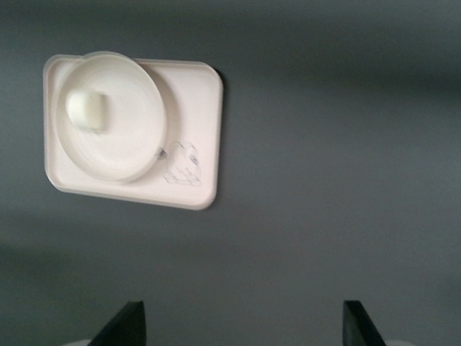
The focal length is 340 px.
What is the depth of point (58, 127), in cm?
55.8
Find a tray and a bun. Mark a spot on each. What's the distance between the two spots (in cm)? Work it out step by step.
Tray: pixel (196, 113), depth ≈ 52.3 cm
Bun: pixel (86, 107), depth ≈ 51.4 cm
Gap in the image plane ≈ 16.8 cm
Depth gap = 52.3 - 51.4 = 0.9 cm
Distance = √(gap in the image plane² + depth gap²) = √(16.8² + 0.9²) = 16.8 cm
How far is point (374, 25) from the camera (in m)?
0.46
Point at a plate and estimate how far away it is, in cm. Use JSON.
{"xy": [135, 131], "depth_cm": 54.5}
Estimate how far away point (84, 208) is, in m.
0.59
